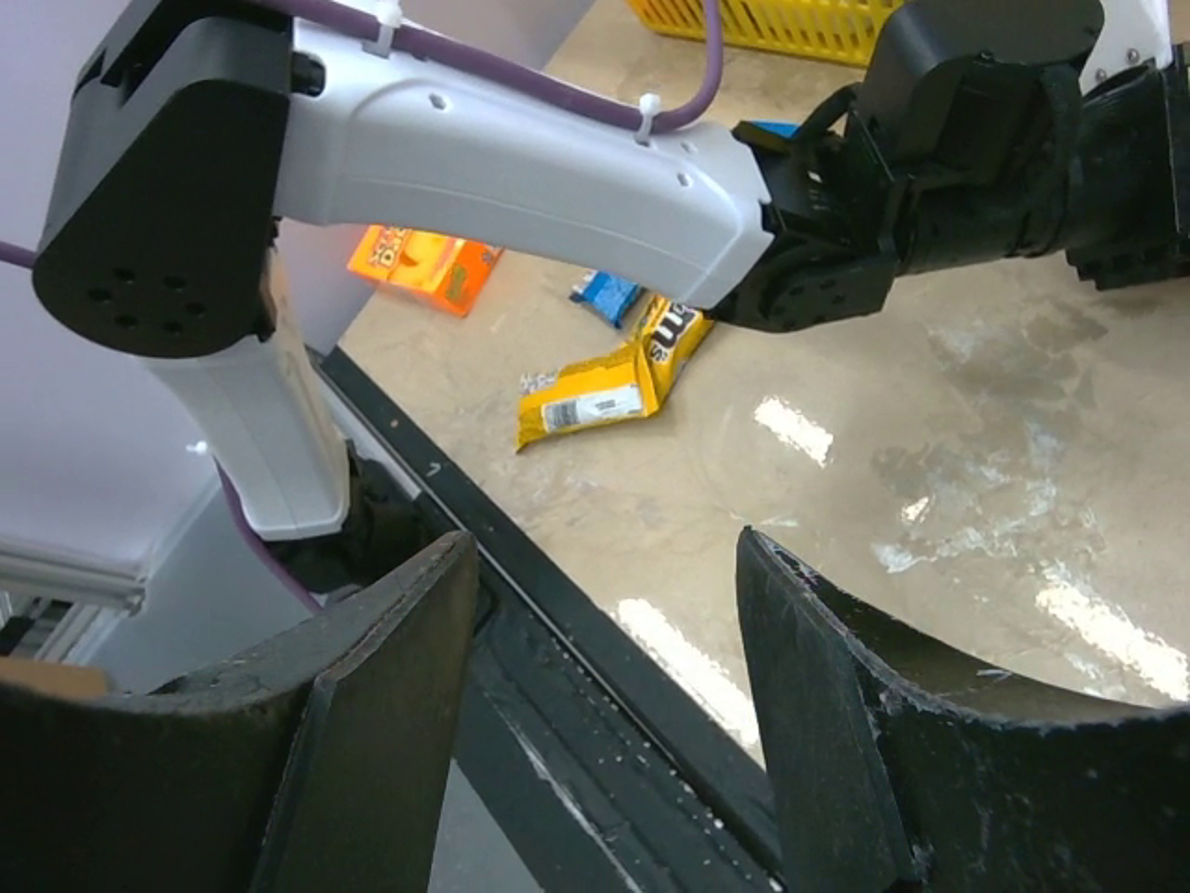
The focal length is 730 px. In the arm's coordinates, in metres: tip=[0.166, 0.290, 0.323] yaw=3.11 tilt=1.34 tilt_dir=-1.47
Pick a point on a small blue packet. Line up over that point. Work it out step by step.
Small blue packet: at (605, 293)
Going straight down, the gripper lands at: (879, 701)
Offset right in the picture ≈ -0.149 m
Offset up in the picture ≈ 0.297 m
Picture right, in the arm's axes = (cos(yaw), sin(yaw)) = (cos(3.11), sin(3.11)) = (-1.000, 0.032)
Picture up, in the arm's axes = (-sin(yaw), cos(yaw)) = (-0.032, -1.000)
Move = offset right × picture right + offset up × picture up = -0.149 × (-1.000, 0.032) + 0.297 × (-0.032, -1.000) = (0.139, -0.302) m
Goal = tip + move = (0.166, 0.290) + (0.139, -0.302) = (0.305, -0.012) m
Length of the move = √(0.139² + (-0.302)²) = 0.332 m
Already lined up (within 0.02 m)? 0.332 ≥ 0.02, so no
